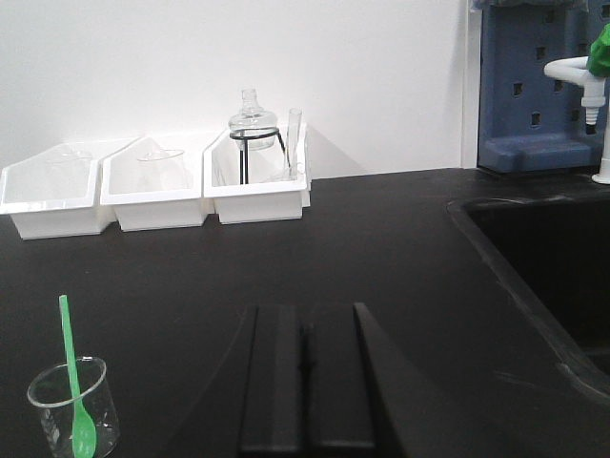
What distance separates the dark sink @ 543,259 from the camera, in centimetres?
73.4 cm
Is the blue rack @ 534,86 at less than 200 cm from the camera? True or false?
true
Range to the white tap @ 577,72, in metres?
0.580 m
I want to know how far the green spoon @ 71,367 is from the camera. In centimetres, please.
33.6 cm
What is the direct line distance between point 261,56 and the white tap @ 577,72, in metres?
0.502 m
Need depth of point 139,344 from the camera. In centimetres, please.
45.7 cm
